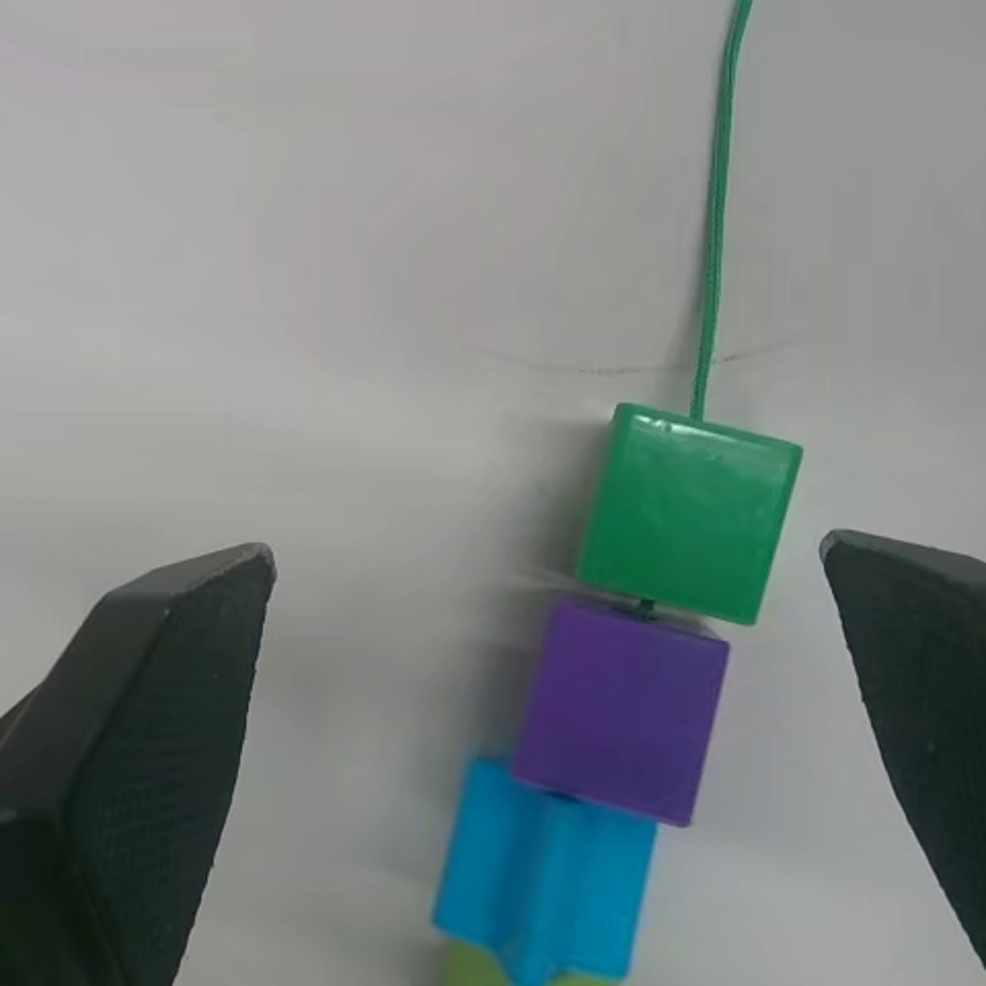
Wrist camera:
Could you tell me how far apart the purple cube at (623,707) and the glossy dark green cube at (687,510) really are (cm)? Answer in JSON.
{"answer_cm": 3.2}
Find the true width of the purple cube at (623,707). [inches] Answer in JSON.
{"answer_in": 1.1}
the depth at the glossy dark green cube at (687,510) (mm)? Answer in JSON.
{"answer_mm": 125}
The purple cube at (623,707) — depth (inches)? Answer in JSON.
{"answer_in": 5.0}
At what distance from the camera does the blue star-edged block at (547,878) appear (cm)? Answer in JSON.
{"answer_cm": 13.0}
